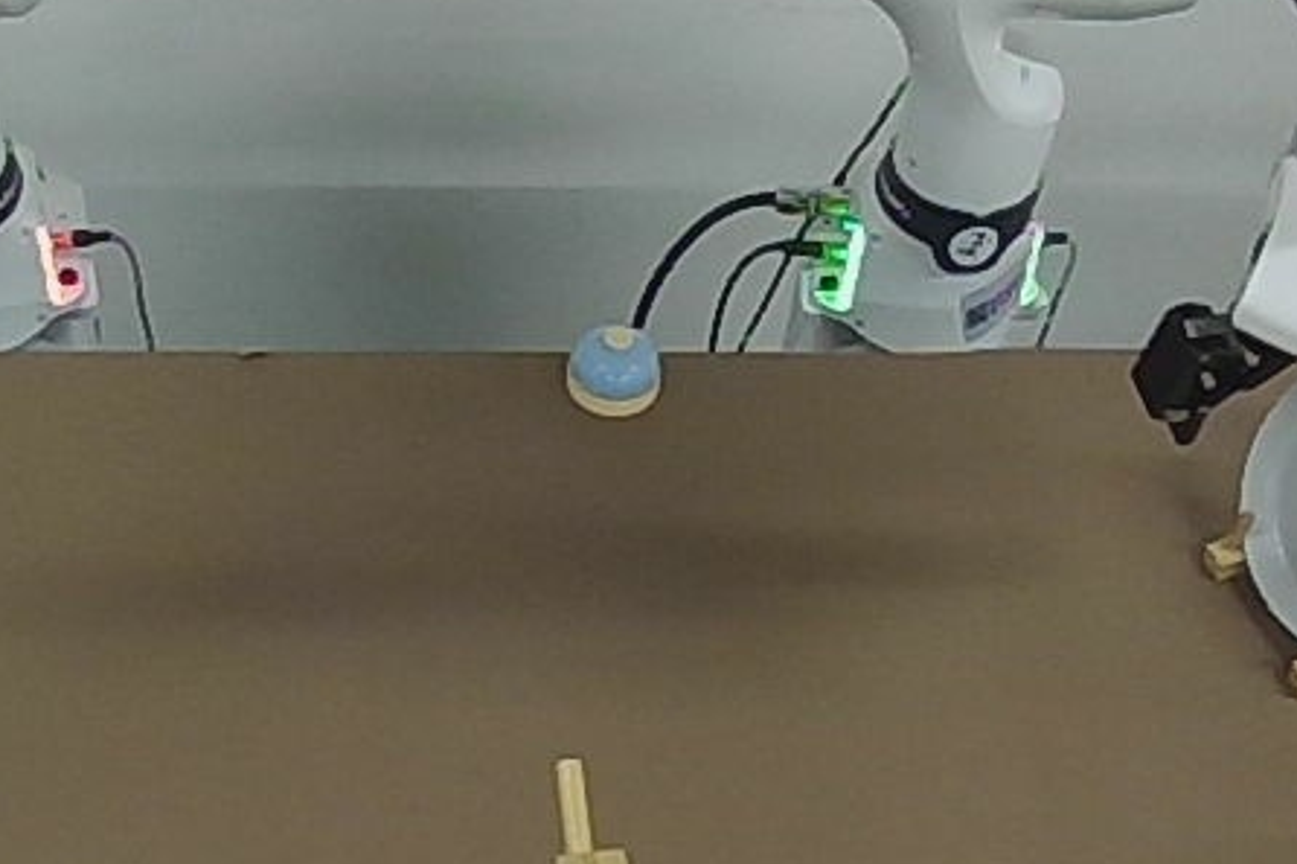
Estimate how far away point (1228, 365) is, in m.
0.84
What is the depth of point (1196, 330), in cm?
80.8
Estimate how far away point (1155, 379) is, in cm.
85.4
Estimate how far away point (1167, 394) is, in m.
0.83
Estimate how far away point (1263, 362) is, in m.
0.82
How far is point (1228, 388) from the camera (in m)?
0.84
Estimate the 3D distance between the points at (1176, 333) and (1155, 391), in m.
0.04
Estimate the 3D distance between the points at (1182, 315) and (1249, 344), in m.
0.03
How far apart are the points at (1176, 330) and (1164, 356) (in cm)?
1.8
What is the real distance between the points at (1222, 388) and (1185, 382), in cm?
2.9
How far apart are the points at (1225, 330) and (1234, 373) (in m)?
0.04
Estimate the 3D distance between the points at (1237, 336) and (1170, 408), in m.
0.05
